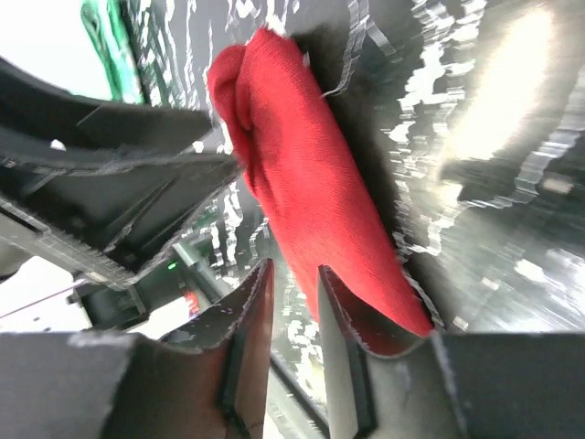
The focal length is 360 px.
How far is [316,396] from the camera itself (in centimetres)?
33.6

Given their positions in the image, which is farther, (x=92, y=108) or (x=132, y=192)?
(x=92, y=108)

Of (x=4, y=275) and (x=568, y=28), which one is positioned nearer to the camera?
(x=568, y=28)

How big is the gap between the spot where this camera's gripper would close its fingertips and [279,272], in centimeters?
15.4

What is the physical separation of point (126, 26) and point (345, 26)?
0.32m

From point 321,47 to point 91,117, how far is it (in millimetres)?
129

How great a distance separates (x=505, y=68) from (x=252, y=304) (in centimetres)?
11.0

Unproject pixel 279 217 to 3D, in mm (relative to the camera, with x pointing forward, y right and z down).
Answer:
(224, -11, -4)

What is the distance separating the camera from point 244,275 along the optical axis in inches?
14.49

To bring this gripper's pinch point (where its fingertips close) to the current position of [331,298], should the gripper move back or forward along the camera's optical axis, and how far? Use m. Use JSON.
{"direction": "back", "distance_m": 0.048}

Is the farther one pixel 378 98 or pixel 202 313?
pixel 378 98

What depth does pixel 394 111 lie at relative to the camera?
0.511ft

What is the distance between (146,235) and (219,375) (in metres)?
0.14

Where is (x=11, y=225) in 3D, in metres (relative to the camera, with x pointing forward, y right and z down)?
(0.141, -0.114, 0.001)

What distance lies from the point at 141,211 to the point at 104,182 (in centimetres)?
2.2

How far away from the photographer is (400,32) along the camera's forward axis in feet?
0.46

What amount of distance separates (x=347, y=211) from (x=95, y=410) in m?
0.15

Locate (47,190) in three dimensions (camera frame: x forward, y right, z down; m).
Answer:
(0.146, -0.103, -0.013)

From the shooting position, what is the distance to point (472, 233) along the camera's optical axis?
0.485 feet

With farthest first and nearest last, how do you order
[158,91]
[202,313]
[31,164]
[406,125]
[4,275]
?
[158,91], [4,275], [406,125], [31,164], [202,313]

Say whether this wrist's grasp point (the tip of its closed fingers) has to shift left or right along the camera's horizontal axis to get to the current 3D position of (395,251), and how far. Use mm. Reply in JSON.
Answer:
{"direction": "right", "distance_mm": 54}

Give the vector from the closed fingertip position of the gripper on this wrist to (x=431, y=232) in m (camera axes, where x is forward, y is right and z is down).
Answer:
(0.015, 0.064, -0.015)

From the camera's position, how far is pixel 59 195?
0.492ft

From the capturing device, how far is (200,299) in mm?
535

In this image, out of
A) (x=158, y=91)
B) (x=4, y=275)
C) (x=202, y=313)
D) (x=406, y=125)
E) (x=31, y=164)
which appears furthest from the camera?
(x=158, y=91)

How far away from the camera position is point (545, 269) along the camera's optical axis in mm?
130

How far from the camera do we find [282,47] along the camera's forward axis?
0.553 ft
